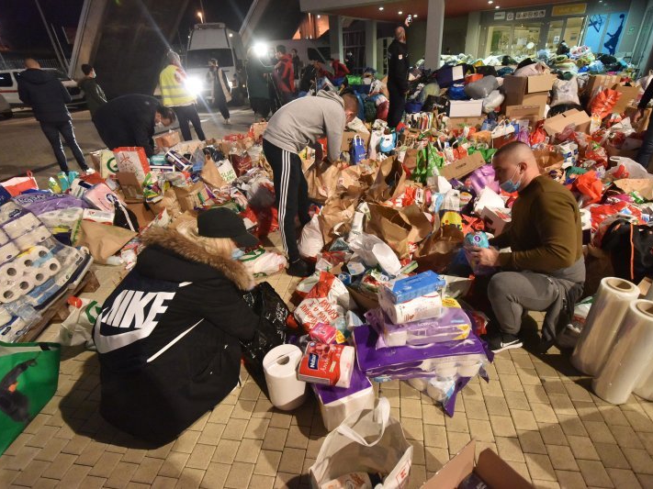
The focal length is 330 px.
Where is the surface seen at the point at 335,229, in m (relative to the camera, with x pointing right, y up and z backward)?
(0.10, 0.16, -3.52)

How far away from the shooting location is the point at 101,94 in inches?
291

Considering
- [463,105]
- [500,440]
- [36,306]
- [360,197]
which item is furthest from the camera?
[463,105]

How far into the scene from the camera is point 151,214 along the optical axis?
4827 millimetres

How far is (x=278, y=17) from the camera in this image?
2366 centimetres

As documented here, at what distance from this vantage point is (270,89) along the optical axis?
11.0 metres

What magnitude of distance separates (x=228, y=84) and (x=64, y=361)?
12757 mm

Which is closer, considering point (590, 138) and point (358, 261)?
point (358, 261)

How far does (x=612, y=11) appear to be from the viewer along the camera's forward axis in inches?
460

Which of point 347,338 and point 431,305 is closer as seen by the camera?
point 431,305

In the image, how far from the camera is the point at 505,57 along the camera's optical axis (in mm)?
9683

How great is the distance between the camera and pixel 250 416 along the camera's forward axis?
2.20 m

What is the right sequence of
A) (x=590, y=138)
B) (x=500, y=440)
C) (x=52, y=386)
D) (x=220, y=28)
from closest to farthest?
1. (x=500, y=440)
2. (x=52, y=386)
3. (x=590, y=138)
4. (x=220, y=28)

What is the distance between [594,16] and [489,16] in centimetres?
392

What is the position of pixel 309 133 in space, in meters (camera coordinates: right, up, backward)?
(-0.16, 1.10, -3.28)

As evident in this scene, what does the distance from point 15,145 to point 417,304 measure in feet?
38.7

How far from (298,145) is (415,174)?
6.99 ft

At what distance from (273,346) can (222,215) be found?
986 mm

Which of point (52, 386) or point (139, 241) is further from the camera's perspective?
point (139, 241)

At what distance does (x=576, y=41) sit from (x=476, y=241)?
15466 millimetres

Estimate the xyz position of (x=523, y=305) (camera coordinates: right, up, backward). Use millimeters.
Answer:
(1366, -421, -2240)

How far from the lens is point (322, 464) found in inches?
58.5

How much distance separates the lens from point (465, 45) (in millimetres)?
15380
